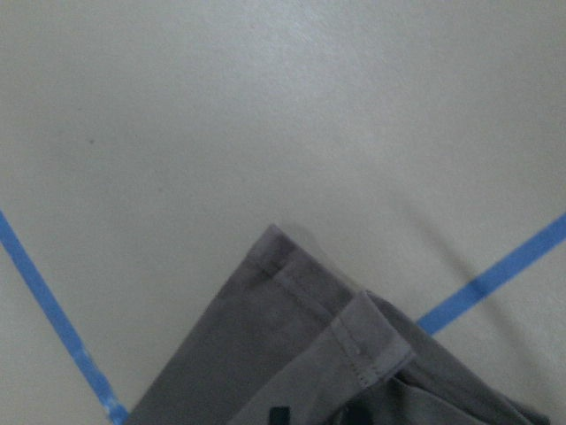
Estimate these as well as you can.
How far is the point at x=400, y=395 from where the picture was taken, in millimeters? That's 192 millimeters.
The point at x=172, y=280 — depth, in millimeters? The camera is 220 millimeters from the point at x=172, y=280.
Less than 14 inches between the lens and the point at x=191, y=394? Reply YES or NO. YES
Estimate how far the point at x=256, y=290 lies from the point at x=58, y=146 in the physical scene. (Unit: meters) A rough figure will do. Straight line: 0.14 meters.
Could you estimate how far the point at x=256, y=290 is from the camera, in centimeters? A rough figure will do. Depth: 21 centimeters.
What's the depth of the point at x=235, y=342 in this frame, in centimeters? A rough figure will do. The camera is 21 centimeters from the point at x=235, y=342.
